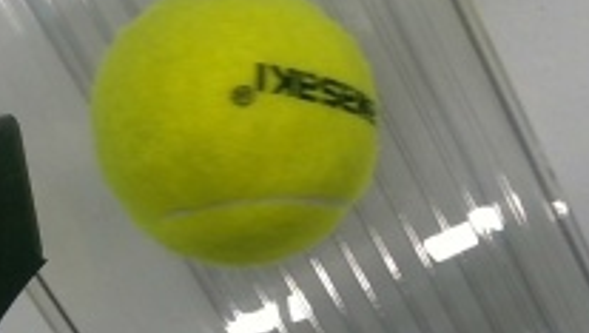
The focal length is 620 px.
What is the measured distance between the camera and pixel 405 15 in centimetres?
17.7

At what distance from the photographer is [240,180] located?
4.68 inches

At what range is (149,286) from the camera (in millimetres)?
194

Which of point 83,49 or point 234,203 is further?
point 83,49

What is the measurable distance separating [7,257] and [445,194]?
0.132 m

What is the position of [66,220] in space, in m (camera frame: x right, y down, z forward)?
(-0.070, 0.017, 0.191)

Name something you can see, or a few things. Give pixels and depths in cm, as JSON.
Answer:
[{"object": "tennis ball", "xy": [237, 120], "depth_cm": 11.6}]

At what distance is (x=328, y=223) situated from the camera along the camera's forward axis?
13.6 centimetres

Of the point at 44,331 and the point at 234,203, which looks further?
the point at 44,331

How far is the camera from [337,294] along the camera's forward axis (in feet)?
0.633

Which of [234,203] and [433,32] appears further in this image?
[433,32]

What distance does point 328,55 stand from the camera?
0.127 m

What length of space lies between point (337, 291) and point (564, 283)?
72mm

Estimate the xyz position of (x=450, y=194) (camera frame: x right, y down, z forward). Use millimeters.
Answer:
(48, 9, 186)

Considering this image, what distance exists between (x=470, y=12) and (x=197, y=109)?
3.84 inches

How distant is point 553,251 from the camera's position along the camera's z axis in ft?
0.620

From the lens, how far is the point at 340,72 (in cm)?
12.7

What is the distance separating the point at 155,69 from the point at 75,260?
3.83 inches
